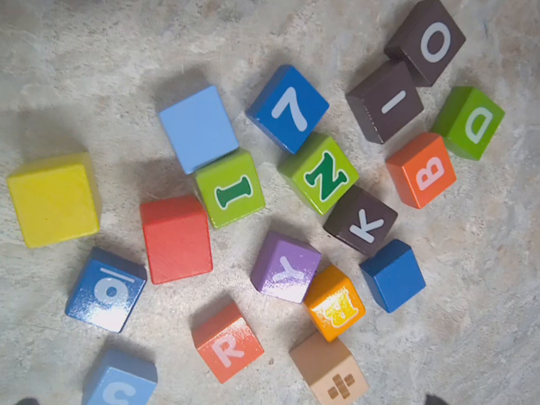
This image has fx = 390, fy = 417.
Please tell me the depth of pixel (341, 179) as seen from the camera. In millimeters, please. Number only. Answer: 203
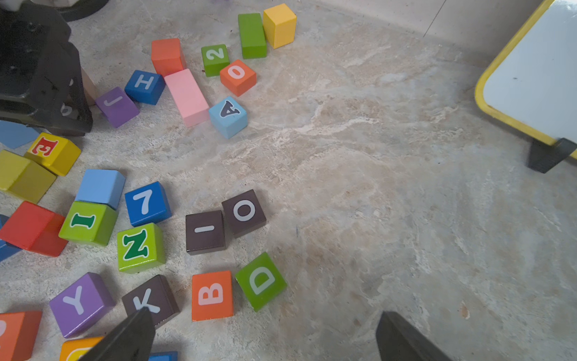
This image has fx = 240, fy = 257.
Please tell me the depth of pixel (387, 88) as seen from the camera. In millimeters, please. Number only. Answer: 301
